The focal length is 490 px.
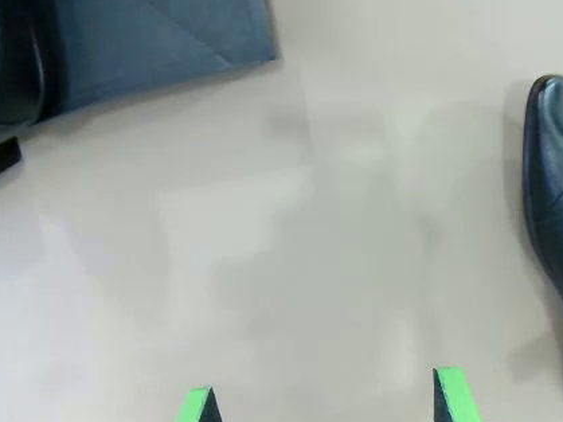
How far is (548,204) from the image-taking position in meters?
0.291

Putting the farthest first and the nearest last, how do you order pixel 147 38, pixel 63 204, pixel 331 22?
pixel 63 204 → pixel 331 22 → pixel 147 38

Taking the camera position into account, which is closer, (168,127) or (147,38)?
(147,38)

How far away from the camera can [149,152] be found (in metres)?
0.350

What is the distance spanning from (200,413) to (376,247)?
0.243 metres

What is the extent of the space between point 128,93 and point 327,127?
0.451ft

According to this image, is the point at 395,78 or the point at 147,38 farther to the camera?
the point at 395,78

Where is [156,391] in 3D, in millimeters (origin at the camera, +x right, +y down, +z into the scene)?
(-103, 143, 365)

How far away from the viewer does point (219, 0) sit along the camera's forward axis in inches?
10.59

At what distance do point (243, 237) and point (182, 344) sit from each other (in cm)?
9.7

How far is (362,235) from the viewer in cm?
34.4

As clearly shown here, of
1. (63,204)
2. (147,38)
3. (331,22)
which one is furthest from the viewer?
(63,204)

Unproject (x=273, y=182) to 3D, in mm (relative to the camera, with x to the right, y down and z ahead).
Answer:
(-6, -21, 345)

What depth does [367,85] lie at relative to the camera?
1.100 ft

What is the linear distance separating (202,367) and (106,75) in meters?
0.223

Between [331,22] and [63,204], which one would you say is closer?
[331,22]

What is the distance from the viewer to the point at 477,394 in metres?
0.347

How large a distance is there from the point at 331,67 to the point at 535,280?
221mm

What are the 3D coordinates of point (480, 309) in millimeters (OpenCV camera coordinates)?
(150, 73, 342)

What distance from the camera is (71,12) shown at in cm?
27.5

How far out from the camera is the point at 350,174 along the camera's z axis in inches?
13.43

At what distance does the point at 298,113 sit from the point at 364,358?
18.6 centimetres

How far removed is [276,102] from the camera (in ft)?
1.118
